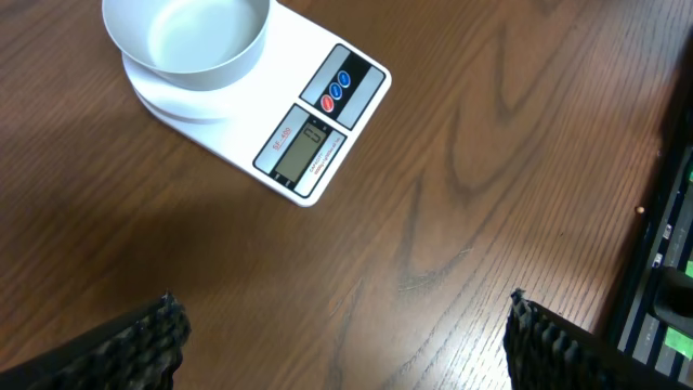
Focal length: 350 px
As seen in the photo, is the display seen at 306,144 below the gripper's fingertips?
no
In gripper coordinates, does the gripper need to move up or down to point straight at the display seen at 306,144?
down
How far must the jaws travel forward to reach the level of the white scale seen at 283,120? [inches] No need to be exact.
roughly 9 inches
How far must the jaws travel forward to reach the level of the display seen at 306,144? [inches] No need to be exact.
roughly 9 inches
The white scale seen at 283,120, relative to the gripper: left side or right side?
left
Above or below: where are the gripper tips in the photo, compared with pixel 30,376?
above
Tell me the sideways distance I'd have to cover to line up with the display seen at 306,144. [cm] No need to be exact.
left by 4 centimetres
